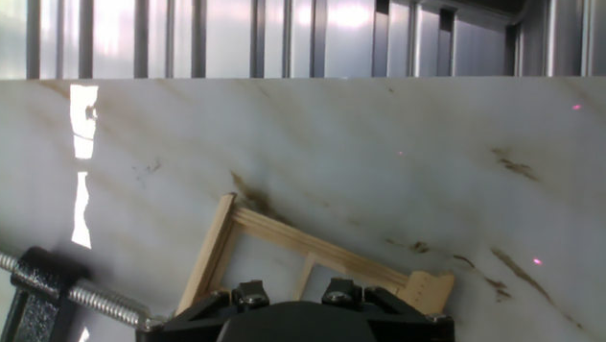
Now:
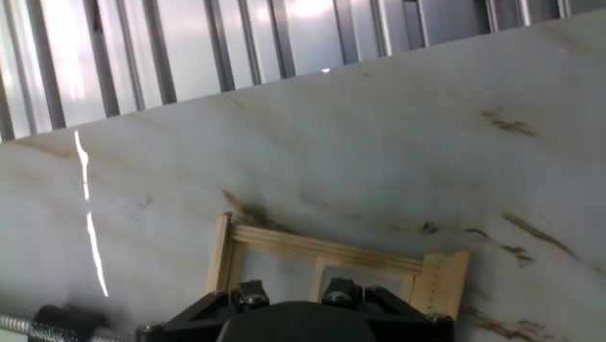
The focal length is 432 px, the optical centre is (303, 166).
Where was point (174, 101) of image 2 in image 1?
[202, 76]
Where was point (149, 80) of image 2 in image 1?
[182, 51]
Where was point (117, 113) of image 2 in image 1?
[145, 76]
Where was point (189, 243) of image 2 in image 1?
[187, 215]
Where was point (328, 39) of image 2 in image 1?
[361, 50]
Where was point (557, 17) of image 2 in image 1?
[578, 74]
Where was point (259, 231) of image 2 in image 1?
[259, 216]
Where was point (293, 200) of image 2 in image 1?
[297, 194]
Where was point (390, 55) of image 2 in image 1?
[417, 76]
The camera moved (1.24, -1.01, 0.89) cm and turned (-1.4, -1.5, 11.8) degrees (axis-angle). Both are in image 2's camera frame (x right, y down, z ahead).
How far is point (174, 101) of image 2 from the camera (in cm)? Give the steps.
In image 1: (202, 76)
Lens distortion: small
Corrected for the turn = (202, 76) rotated by (1.4, 1.5, -11.8) degrees = (196, 87)
Shift in x = 196 - 174 = 22 px
Pixels from centre = 196 - 303 = -107 px
Depth = (focal length · move right - pixels from centre · move ahead) / shift = (432 · 1.24 - (-107) · 0.89) / 22 = (535.68 - (-95.23)) / 22 = 630.91 / 22 = 28.7 cm
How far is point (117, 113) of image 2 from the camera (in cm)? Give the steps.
In image 1: (145, 76)
Lens distortion: small
Corrected for the turn = (145, 76) rotated by (1.4, 1.5, -11.8) degrees = (141, 99)
Shift in x = 141 - 117 = 24 px
Pixels from centre = 141 - 303 = -162 px
Depth = (focal length · move right - pixels from centre · move ahead) / shift = (432 · 1.24 - (-162) · 0.89) / 24 = (535.68 - (-144.18)) / 24 = 679.86 / 24 = 28.3 cm
